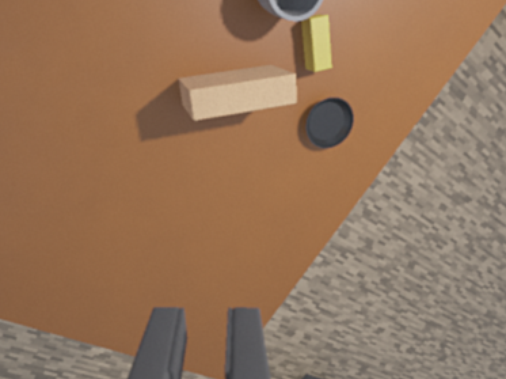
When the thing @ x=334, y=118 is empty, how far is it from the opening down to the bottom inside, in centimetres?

1

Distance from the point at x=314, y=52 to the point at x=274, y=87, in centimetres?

8

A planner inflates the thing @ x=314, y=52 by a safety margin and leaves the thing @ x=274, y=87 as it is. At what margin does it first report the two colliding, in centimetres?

4

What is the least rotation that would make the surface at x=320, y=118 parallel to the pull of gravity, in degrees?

90

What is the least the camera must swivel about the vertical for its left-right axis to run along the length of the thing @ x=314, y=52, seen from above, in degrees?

81

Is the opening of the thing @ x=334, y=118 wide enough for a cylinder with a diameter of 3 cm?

Yes

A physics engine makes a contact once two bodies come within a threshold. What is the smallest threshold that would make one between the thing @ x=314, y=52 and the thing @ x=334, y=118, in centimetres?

3

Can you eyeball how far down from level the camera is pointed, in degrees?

61

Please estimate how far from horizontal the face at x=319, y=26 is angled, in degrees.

1

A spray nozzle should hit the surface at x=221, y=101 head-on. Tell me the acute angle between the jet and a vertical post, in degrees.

0

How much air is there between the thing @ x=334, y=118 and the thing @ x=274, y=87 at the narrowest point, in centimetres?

5

